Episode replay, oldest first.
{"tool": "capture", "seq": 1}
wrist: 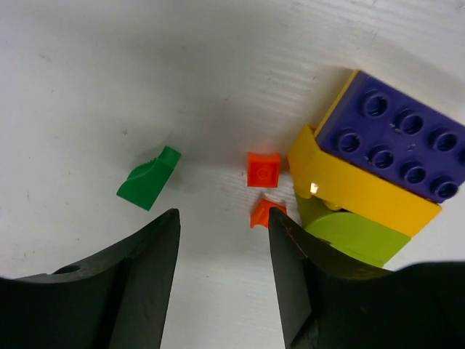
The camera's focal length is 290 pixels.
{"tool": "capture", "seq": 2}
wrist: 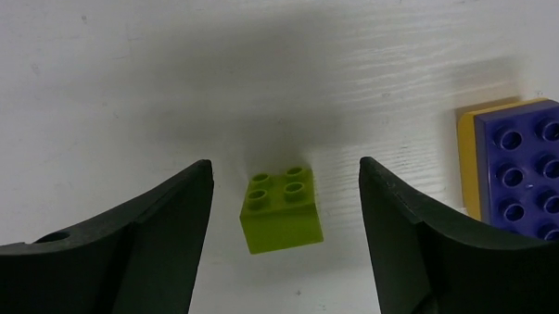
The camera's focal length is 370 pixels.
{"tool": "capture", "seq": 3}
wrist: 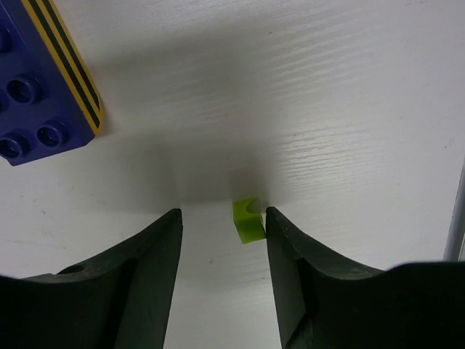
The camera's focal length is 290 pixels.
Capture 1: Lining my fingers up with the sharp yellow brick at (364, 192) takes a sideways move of 2.4 inches to the right.
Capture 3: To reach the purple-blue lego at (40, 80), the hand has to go left.
